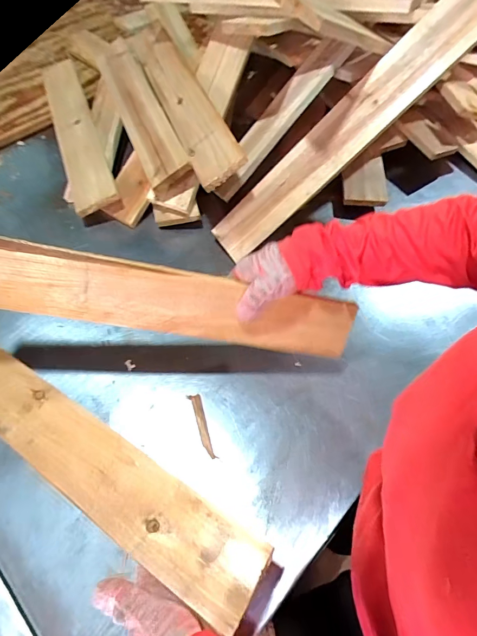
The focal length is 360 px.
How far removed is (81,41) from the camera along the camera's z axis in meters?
0.938

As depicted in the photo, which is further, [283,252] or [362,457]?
[362,457]

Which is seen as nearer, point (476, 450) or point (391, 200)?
point (476, 450)

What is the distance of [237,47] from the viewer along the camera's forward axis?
2.186ft

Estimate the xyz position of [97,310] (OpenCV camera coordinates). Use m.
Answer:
(-0.162, -0.009, 0.415)

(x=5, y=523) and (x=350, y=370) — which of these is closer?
(x=5, y=523)

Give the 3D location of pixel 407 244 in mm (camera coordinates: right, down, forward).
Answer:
(173, -75, 371)

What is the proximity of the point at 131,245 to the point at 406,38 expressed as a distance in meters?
0.517

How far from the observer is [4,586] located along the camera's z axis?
0.403m

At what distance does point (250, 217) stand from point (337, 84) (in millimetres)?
276

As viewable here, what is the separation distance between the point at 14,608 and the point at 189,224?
575 millimetres

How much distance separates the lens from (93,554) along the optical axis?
16.16 inches

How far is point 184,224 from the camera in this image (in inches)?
25.95

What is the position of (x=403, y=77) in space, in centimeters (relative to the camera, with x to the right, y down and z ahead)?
(22.8, -33.4, 50.2)

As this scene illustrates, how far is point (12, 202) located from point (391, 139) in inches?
29.09

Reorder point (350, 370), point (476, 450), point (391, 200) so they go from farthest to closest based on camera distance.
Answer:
point (391, 200) > point (350, 370) > point (476, 450)

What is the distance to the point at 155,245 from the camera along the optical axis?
66.0cm

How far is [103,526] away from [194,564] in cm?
9.8

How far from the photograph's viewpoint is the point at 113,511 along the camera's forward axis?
1.187ft

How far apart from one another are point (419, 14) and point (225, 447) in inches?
25.59

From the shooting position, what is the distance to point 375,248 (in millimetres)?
379

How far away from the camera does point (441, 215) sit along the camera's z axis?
1.173 ft

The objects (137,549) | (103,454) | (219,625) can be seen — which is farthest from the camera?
(103,454)
